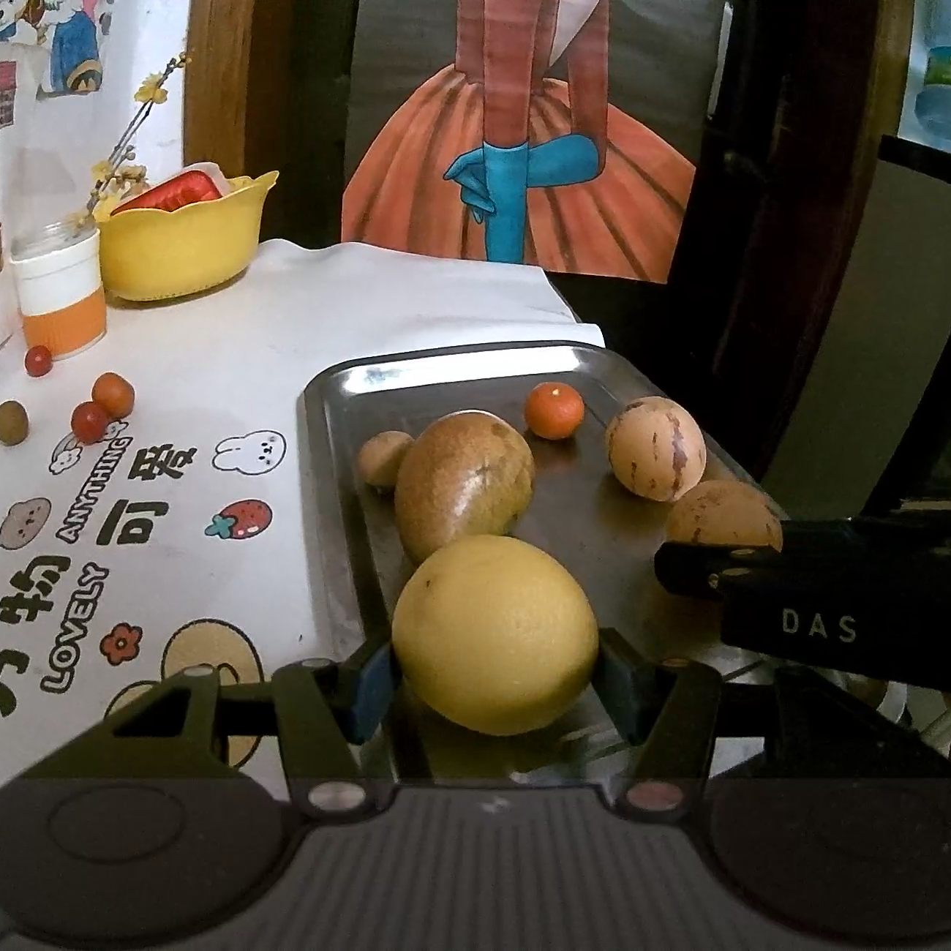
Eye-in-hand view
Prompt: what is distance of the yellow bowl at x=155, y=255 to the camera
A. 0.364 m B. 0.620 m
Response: A. 0.364 m

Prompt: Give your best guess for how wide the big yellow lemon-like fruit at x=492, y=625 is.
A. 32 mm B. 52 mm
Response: B. 52 mm

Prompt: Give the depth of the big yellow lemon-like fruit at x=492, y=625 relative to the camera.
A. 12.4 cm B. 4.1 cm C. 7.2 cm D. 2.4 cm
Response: A. 12.4 cm

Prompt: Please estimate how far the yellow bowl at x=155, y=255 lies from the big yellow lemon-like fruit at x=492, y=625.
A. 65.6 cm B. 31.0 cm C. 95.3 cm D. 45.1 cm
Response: D. 45.1 cm

